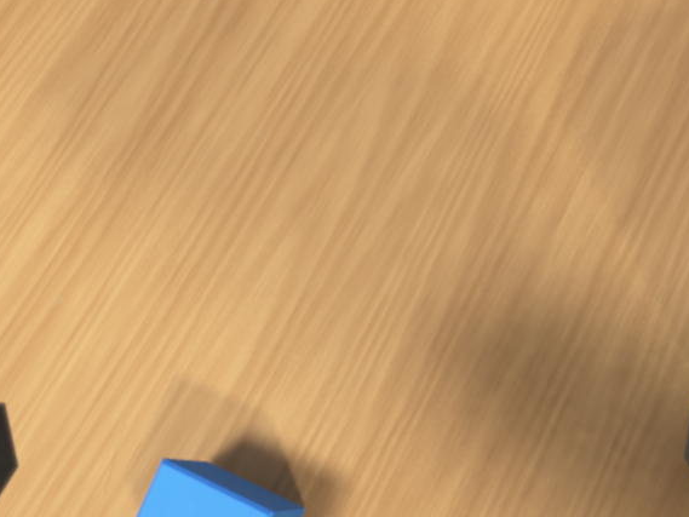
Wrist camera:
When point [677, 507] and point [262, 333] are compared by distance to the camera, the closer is point [677, 507].
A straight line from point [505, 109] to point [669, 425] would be 11.5 cm long.
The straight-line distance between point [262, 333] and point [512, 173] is 10.1 cm.
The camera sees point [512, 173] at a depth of 24.8 cm.
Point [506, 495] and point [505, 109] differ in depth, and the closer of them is point [506, 495].
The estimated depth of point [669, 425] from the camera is 21.6 cm.
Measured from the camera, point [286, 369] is 24.4 cm away.
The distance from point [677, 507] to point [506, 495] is 4.7 cm.
